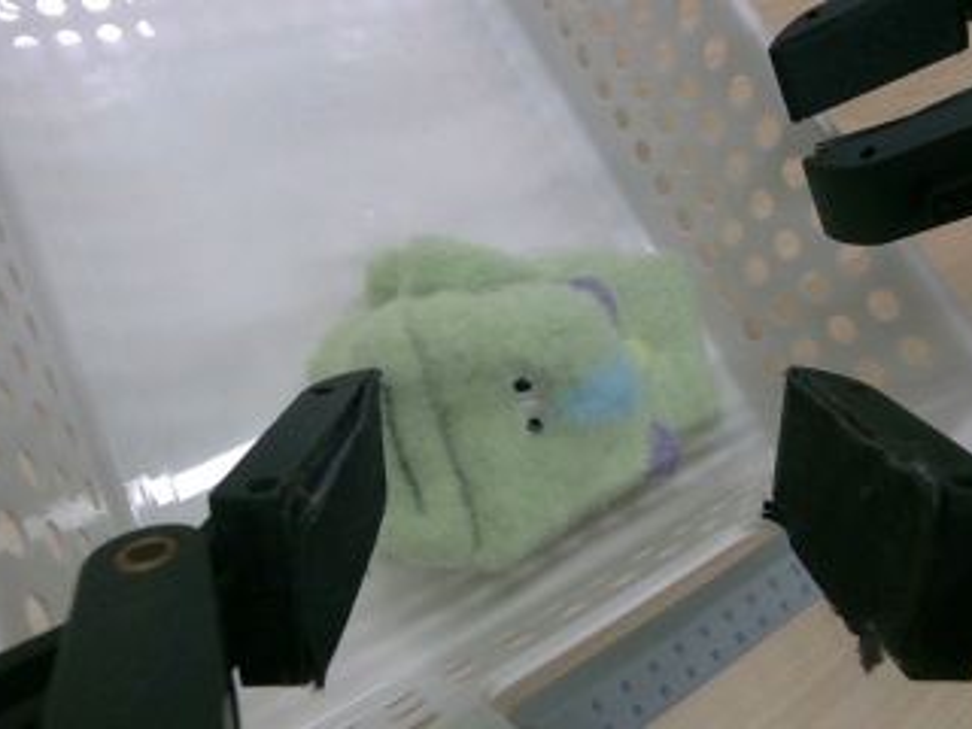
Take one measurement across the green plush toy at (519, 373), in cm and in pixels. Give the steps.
Actual span ≈ 7.8 cm
Endpoints: (467, 245), (579, 518)
Apparent span = √((579 − 467)² + (518 − 245)²) = 295 px
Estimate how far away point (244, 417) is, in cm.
19.0
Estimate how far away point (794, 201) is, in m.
0.193
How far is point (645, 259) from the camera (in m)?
0.201
